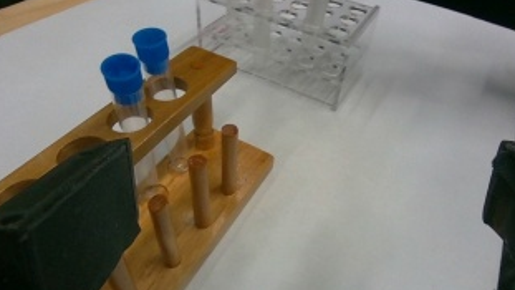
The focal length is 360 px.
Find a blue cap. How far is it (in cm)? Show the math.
Position in the image: (151, 35)
Opposite edges: (150, 29), (150, 73)
Apparent span = 73 − 29 = 44 px
Real span ≈ 2.2 cm
Distance from the camera = focal length × real span ÷ apparent span = 360 × 2.2 ÷ 44 = 18.0 cm
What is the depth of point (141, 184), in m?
0.232
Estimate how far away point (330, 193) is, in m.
0.268
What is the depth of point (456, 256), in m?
0.238
